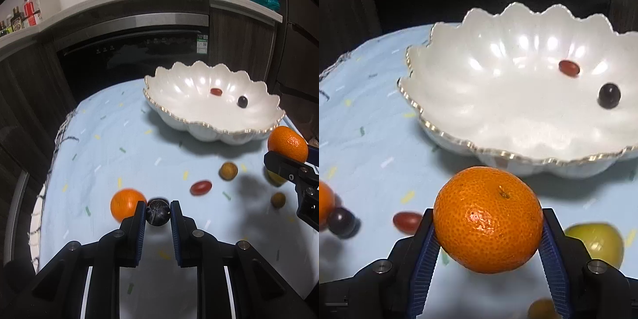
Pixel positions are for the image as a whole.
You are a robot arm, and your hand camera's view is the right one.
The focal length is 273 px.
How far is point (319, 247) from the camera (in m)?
0.192
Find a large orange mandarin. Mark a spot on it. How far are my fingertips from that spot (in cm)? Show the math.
Where the fingertips would meet: pixel (491, 216), depth ≈ 12.9 cm
Large orange mandarin: pixel (488, 219), depth ≈ 9.2 cm
Forward = object depth − fingertip depth = 9.2 − 12.9 = -3.7 cm
Right of the fingertips ≈ -0.1 cm
Down from the fingertips ≈ -0.9 cm
Straight-line distance = √(forward² + right² + down²) = √((-3.7)² + (-0.1)² + (-0.9)²) = 3.8 cm
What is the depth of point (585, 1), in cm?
49.2
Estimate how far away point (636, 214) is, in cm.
19.9
